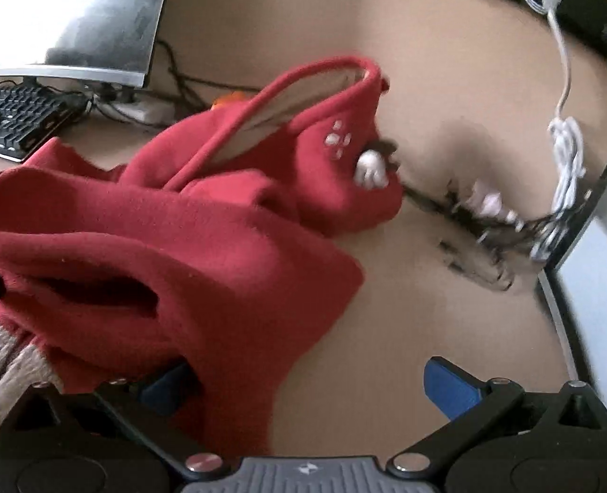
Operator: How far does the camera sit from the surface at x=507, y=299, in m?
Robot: Along the camera's viewing axis, the surface at x=507, y=299 is 0.33 meters out.
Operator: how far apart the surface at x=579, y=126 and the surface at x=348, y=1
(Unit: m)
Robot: The Euclidean distance from the surface at x=579, y=126 to the surface at x=348, y=1 measures 0.31 meters.
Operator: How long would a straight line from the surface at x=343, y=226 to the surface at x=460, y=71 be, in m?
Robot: Going straight from the surface at x=343, y=226 to the surface at x=460, y=71 covers 0.23 meters.
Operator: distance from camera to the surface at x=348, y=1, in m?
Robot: The camera's distance to the surface at x=348, y=1 comes out to 0.34 meters.
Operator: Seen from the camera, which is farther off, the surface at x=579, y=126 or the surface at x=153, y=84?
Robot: Comparing how far the surface at x=579, y=126 and the surface at x=153, y=84 are from the camera, the farther is the surface at x=153, y=84.
